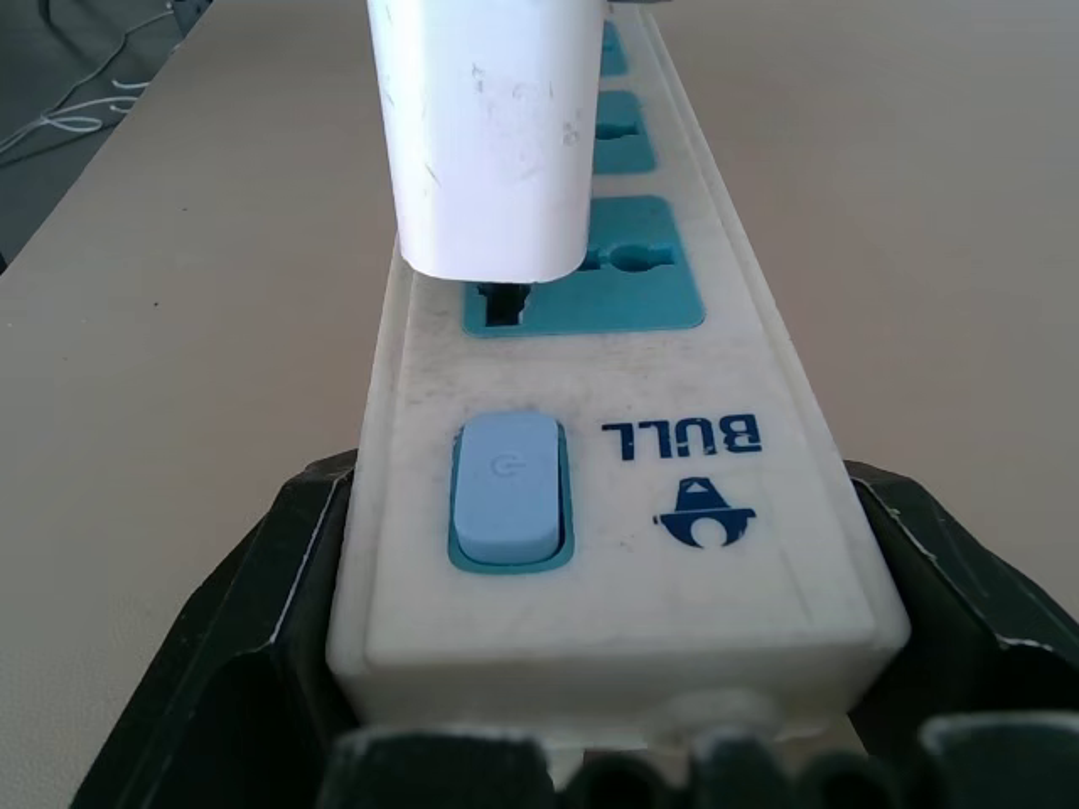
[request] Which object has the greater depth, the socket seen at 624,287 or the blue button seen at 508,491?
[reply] socket
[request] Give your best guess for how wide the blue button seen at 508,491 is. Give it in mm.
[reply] 12
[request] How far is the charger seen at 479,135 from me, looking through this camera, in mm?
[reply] 67
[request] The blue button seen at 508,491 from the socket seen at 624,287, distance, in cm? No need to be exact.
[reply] 4
